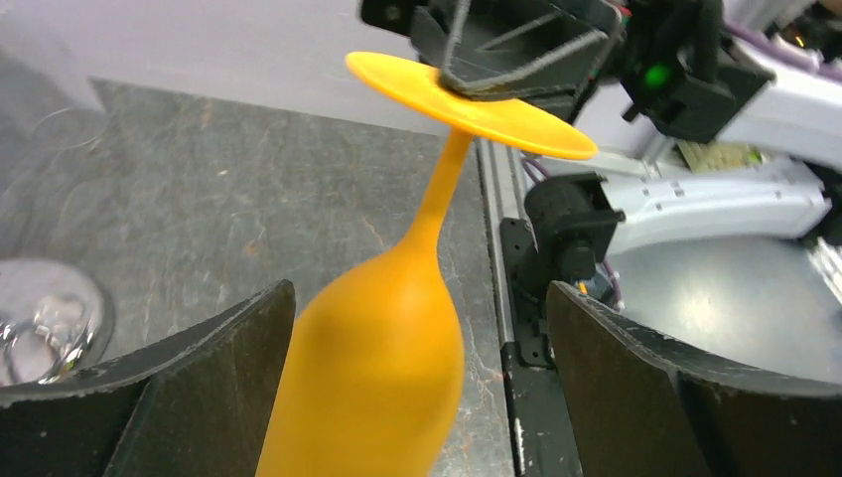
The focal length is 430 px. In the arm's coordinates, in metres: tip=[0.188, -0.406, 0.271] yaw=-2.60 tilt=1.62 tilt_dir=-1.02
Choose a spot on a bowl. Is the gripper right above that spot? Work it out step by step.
Bowl: pixel (372, 368)
Going straight down, the gripper lands at: (422, 293)
Error right in the picture ≈ -0.014 m
Error up in the picture ≈ -0.023 m
Picture right, in the arm's axes = (cos(yaw), sin(yaw)) = (cos(-2.60), sin(-2.60)) = (-0.857, -0.516)
Picture up, in the arm's axes = (-sin(yaw), cos(yaw)) = (0.516, -0.857)
Move = error right · picture right + error up · picture up = -0.014 · (-0.857, -0.516) + (-0.023) · (0.516, -0.857) = (0.000, 0.027) m
Target = tip + move = (0.188, -0.406) + (0.000, 0.027) = (0.188, -0.379) m
Distance to move = √(0.000² + 0.027²) = 0.027 m
Lined up (within 0.02 m)? 0.027 ≥ 0.02, so no
